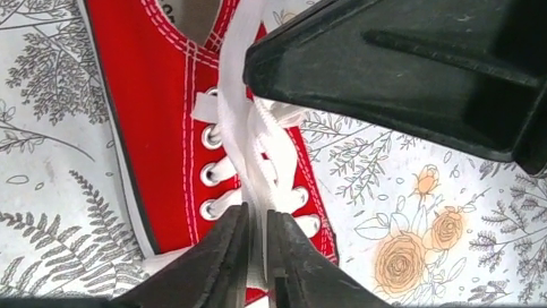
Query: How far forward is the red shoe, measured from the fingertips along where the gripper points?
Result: 2.5 inches in the pointing direction.
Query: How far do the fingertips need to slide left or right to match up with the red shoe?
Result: My estimate is 1.4 inches to the left.
